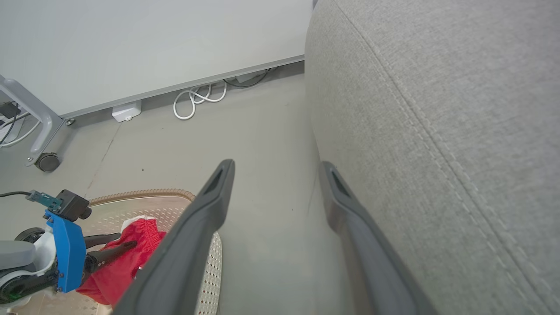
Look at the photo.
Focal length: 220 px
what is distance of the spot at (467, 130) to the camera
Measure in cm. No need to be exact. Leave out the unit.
12

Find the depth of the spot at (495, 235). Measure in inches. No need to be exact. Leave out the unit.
4

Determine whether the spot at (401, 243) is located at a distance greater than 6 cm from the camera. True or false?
true

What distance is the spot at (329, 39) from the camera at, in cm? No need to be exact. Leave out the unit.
26

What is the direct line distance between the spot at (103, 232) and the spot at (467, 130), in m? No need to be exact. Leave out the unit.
0.57

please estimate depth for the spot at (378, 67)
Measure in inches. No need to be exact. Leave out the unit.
7

